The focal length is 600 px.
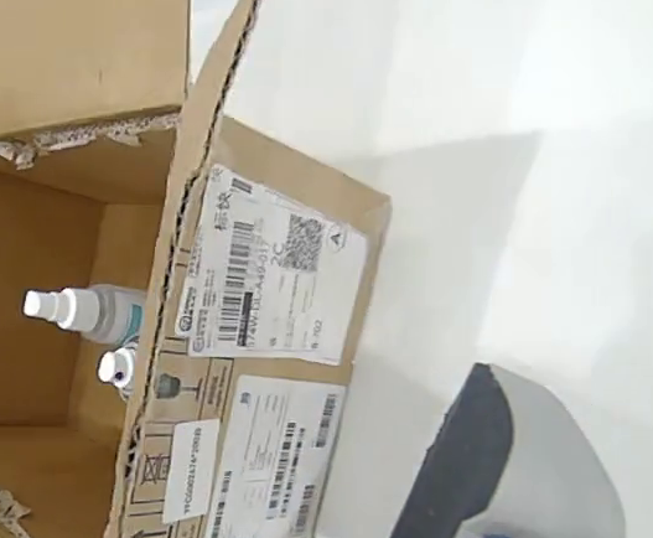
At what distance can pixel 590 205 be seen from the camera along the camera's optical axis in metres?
0.306

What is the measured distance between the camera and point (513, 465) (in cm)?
8.5

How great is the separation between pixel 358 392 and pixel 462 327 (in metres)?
0.070

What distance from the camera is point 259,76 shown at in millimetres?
447

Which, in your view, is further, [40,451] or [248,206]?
[40,451]

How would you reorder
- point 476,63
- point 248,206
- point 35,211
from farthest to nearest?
point 35,211 → point 476,63 → point 248,206

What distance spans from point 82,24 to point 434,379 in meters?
0.256

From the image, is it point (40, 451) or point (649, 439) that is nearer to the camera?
point (649, 439)

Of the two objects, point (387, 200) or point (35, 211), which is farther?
point (35, 211)

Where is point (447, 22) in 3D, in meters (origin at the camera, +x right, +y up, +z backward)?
(0.065, 0.135, -0.365)

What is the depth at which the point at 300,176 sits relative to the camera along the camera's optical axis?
11.49 inches

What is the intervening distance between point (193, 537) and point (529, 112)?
26.6 centimetres

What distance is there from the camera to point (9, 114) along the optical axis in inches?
13.70

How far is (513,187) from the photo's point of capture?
0.327 metres

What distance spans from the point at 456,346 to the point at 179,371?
0.497ft

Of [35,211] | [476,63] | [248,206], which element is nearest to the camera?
[248,206]

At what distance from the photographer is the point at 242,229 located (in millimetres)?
265

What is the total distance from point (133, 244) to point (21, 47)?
206 millimetres

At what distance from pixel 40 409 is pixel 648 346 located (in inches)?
17.65

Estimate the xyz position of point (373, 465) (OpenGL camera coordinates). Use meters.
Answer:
(0.026, -0.111, -0.343)

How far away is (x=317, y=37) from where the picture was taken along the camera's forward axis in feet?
1.380

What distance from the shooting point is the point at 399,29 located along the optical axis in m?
0.382

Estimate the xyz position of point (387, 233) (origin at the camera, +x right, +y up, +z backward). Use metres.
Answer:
(0.033, 0.019, -0.364)
